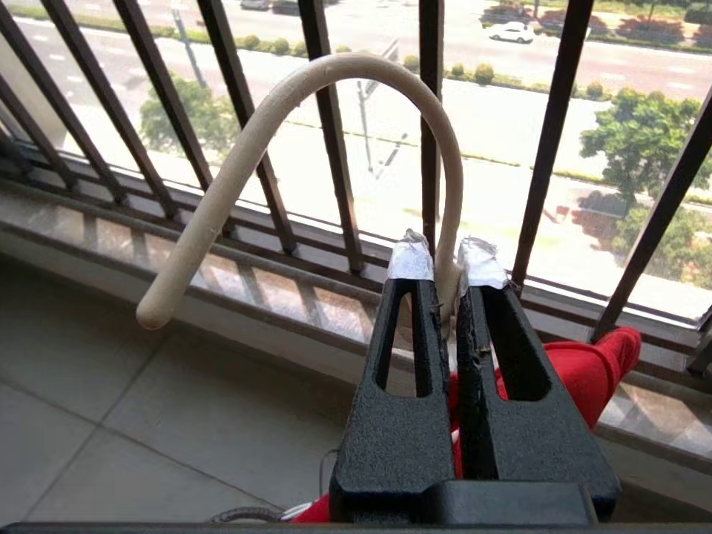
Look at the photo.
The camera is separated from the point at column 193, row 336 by 118.1 cm.
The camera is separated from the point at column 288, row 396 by 105.2 cm.
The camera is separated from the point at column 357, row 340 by 78.5 cm.
